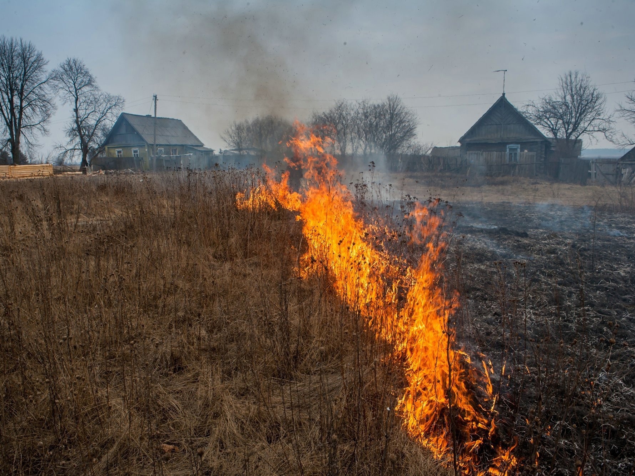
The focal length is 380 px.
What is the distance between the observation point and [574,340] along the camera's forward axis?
8.86ft

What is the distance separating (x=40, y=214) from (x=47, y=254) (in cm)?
375

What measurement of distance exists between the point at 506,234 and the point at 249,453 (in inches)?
317

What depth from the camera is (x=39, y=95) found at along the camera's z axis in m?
31.3

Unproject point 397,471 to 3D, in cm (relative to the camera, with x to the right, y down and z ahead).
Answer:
(54, 157, 256)

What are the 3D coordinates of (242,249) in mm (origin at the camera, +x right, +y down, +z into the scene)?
(-1394, 205, 6915)

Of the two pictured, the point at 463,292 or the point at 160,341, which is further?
the point at 463,292

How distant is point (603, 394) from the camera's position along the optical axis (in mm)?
2970

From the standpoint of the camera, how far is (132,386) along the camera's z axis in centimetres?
285

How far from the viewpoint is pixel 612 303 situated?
16.6 ft

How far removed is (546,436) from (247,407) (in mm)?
2343

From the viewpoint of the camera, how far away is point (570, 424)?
2991mm

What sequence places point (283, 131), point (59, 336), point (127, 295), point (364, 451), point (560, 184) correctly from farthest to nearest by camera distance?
1. point (560, 184)
2. point (283, 131)
3. point (127, 295)
4. point (59, 336)
5. point (364, 451)

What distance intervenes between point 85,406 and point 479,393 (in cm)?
331

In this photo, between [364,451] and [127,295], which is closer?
[364,451]

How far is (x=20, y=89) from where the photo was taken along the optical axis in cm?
3047

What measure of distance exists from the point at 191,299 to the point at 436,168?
24579mm

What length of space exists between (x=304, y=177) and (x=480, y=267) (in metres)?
4.91

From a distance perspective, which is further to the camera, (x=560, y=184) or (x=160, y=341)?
(x=560, y=184)

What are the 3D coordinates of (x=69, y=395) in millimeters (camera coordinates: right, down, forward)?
(-2005, 1272, 2969)

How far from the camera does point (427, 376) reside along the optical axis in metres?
3.51

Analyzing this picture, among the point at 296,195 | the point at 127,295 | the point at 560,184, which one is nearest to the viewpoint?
the point at 127,295

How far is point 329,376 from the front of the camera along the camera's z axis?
146 inches
